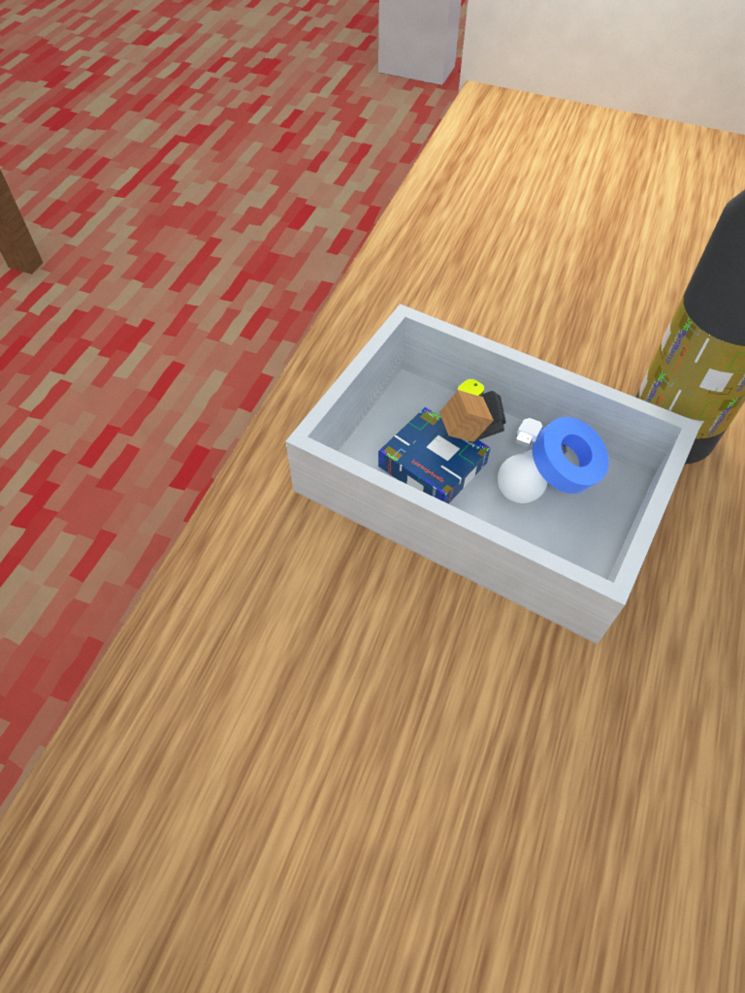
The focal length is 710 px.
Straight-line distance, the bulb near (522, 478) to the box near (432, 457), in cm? 8 cm
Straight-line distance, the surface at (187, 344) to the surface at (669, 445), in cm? 170 cm
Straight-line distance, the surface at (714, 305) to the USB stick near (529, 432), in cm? 17 cm
